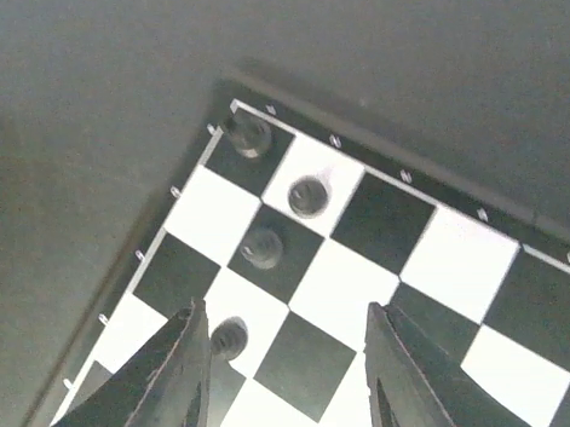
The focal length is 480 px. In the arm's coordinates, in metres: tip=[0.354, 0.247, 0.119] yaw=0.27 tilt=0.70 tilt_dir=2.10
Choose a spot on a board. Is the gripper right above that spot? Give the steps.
Board: at (557, 329)
Going straight down, the gripper lands at: (336, 305)
Error right in the picture ~ 0.077 m
Error up in the picture ~ -0.007 m
Picture right, in the arm's axes = (cos(yaw), sin(yaw)) = (cos(0.27), sin(0.27)) = (0.964, 0.267)
Picture up, in the arm's axes = (-sin(yaw), cos(yaw)) = (-0.267, 0.964)
Move = error right * picture right + error up * picture up = 0.077 * (0.964, 0.267) + (-0.007) * (-0.267, 0.964) = (0.076, 0.014) m
Target = tip + move = (0.354, 0.247) + (0.076, 0.014) = (0.430, 0.261) m
Distance to move = sqrt(0.076**2 + 0.014**2) = 0.077 m
Lined up (within 0.02 m)? 0.077 >= 0.02, so no
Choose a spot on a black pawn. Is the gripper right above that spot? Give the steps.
Black pawn: at (309, 196)
Going straight down, the gripper lands at: (336, 305)
Error right in the picture ~ -0.009 m
Error up in the picture ~ 0.042 m
Picture right, in the arm's axes = (cos(yaw), sin(yaw)) = (cos(0.27), sin(0.27)) = (0.964, 0.267)
Picture up, in the arm's axes = (-sin(yaw), cos(yaw)) = (-0.267, 0.964)
Move = error right * picture right + error up * picture up = -0.009 * (0.964, 0.267) + 0.042 * (-0.267, 0.964) = (-0.020, 0.038) m
Target = tip + move = (0.354, 0.247) + (-0.020, 0.038) = (0.334, 0.285) m
Distance to move = sqrt((-0.020)**2 + 0.038**2) = 0.043 m
Lined up (within 0.02 m)? 0.043 >= 0.02, so no
